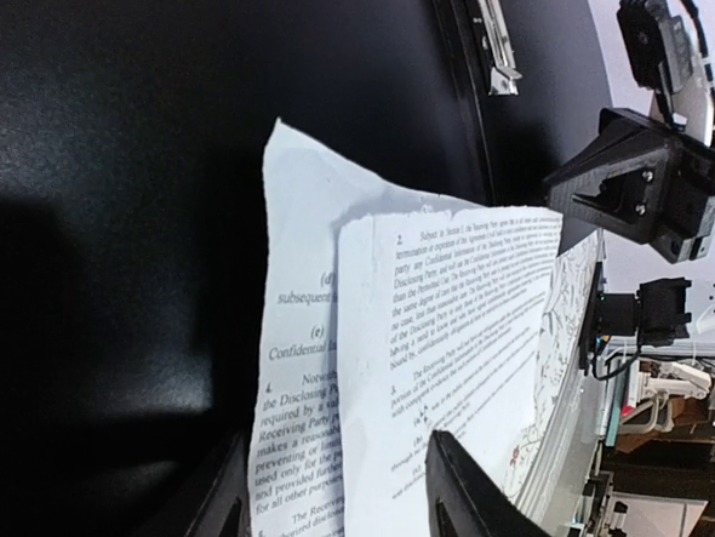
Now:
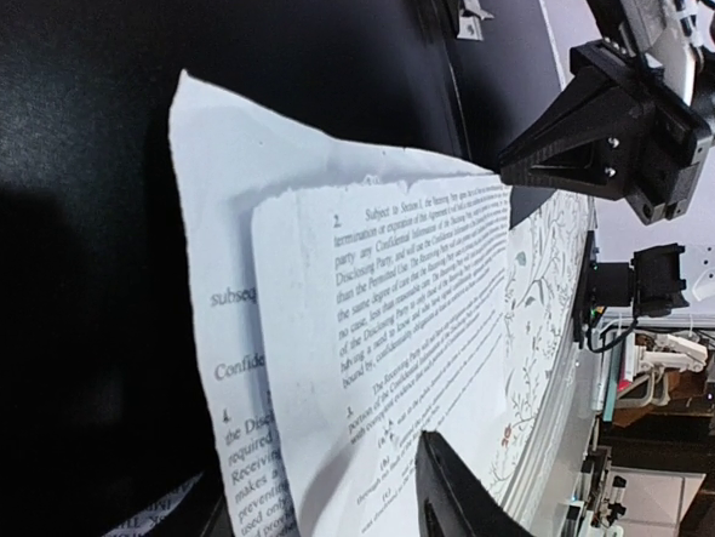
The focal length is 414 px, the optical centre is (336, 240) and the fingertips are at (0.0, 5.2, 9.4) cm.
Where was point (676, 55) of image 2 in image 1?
[699, 102]
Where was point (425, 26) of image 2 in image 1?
[458, 82]
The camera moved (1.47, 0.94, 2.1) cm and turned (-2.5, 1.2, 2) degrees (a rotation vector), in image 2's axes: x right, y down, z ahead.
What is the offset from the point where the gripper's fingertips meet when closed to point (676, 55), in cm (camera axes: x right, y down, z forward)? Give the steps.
Same point in image 1: (699, 102)
Lens distortion: too large to triangulate
Depth by eye ≈ 14.7 cm
Right of the camera ≈ 17.4 cm
Down from the camera ≈ -9.5 cm
From the fingertips = (right, down, depth) - fingertips = (17.4, -9.5, 14.7) - (0.0, 5.2, 9.4) = (17.4, -14.7, 5.3) cm
Between the fingers? no
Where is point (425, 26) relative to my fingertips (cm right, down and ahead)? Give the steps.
Same point in image 1: (458, 82)
Lens distortion: too large to triangulate
Depth by eye ≈ 17.5 cm
Right of the camera ≈ 4.2 cm
Down from the camera ≈ -10.2 cm
From the fingertips = (right, down, depth) - fingertips = (4.2, -10.2, 17.5) - (0.0, 5.2, 9.4) = (4.2, -15.4, 8.1) cm
Between the fingers? no
